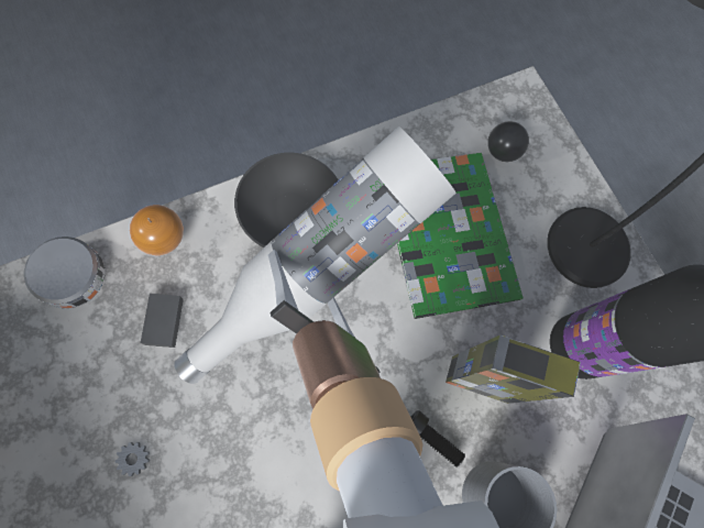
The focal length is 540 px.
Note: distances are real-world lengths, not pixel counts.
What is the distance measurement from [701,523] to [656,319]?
0.34 metres

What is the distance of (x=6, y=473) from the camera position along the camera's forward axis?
24.05 inches

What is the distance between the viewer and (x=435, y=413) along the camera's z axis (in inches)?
26.48

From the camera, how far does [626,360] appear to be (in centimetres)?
57.0

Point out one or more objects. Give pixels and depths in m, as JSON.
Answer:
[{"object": "bottle", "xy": [327, 246], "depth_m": 0.446}, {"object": "bolt", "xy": [437, 439], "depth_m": 0.641}, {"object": "box", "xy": [514, 372], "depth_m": 0.516}, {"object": "book", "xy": [460, 246], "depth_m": 0.728}]

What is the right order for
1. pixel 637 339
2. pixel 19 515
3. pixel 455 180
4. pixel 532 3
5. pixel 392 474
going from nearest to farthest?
pixel 392 474
pixel 637 339
pixel 19 515
pixel 455 180
pixel 532 3

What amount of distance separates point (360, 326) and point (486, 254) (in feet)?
0.65

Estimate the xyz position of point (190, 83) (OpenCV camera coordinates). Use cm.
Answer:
(-51.2, -57.5, 170.3)

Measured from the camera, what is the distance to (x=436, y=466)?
2.147ft

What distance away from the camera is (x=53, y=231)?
152.7 cm

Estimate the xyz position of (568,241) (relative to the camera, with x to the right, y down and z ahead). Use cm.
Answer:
(29.7, -3.1, 73.7)

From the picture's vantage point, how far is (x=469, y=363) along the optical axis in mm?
603

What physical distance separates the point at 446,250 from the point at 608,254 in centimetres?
22.6

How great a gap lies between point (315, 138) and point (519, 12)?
0.89 metres

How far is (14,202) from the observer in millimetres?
1541

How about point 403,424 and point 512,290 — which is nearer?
point 403,424

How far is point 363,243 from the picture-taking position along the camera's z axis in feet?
1.47

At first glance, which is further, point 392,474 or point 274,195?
point 274,195
